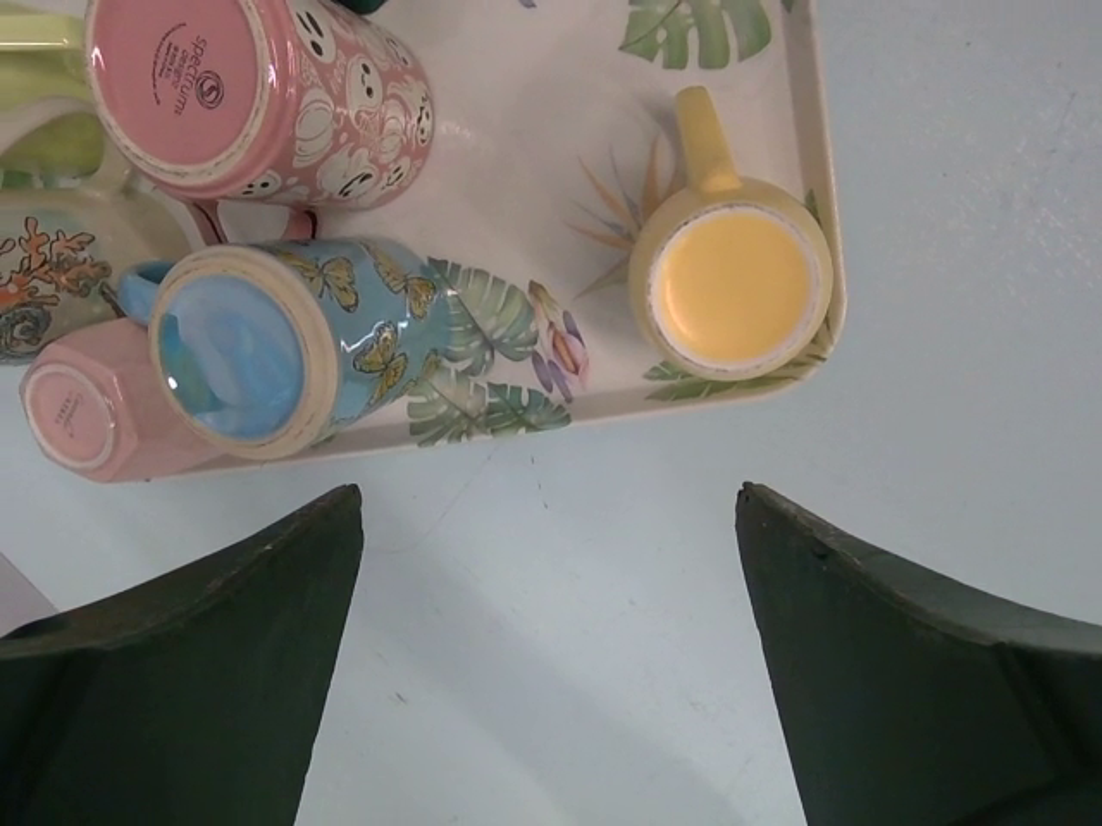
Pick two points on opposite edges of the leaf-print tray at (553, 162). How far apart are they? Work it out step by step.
Real size ~ 25.2 cm
Edge pixels: (323, 230), (838, 220)
Size in the image = sqrt((838 - 323)**2 + (230 - 220)**2) = 515 px
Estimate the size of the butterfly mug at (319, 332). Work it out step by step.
Real size ~ 13.6 cm
Edge pixels: (160, 374), (448, 300)
Size in the image = sqrt((448 - 160)**2 + (374 - 300)**2) = 297 px
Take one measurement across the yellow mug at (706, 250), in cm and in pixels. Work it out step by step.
Real size ~ 6.2 cm
Edge pixels: (633, 311), (779, 190)
Size in the image = sqrt((779 - 633)**2 + (311 - 190)**2) = 190 px
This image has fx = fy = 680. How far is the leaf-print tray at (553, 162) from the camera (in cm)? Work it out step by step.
Depth = focal length * real size / size in the image = 680 * 25.2 / 515 = 33.3 cm
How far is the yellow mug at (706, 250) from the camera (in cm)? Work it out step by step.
Depth = focal length * real size / size in the image = 680 * 6.2 / 190 = 22.2 cm
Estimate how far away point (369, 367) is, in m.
0.27
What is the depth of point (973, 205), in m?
0.29
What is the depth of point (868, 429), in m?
0.32
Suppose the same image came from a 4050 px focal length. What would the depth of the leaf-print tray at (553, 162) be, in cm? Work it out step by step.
Depth = focal length * real size / size in the image = 4050 * 25.2 / 515 = 198.2 cm
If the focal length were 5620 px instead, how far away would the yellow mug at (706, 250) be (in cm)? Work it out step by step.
Depth = focal length * real size / size in the image = 5620 * 6.2 / 190 = 183.4 cm
